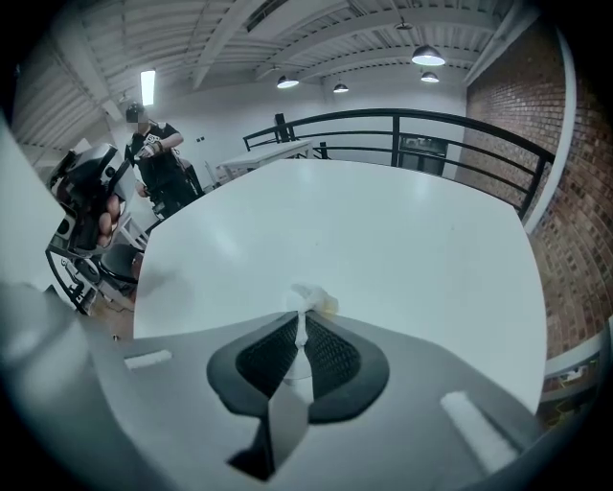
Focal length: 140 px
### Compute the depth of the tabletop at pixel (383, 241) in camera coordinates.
It's roughly 146 millimeters from the lens.

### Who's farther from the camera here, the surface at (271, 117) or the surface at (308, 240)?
Probably the surface at (271, 117).

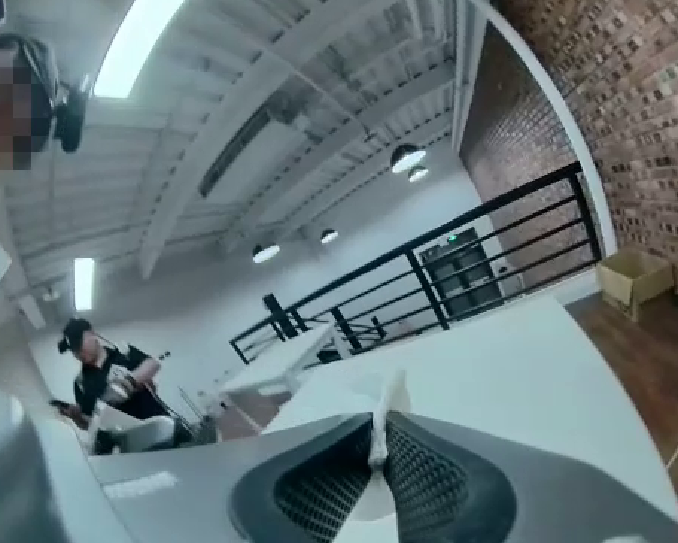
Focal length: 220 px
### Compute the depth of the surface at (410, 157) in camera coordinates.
It's roughly 2499 millimeters from the lens.

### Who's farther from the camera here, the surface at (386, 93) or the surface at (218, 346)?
Probably the surface at (218, 346).

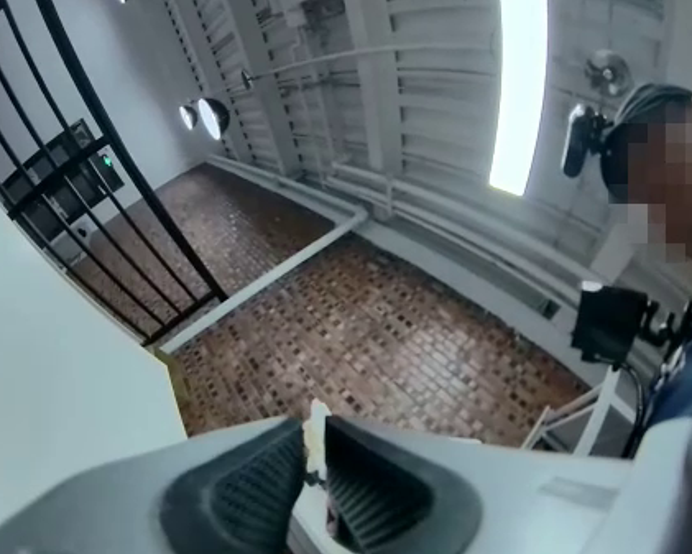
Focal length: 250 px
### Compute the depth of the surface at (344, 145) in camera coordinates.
It's roughly 2457 millimeters from the lens.

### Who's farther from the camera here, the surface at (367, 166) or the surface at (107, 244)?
Probably the surface at (107, 244).

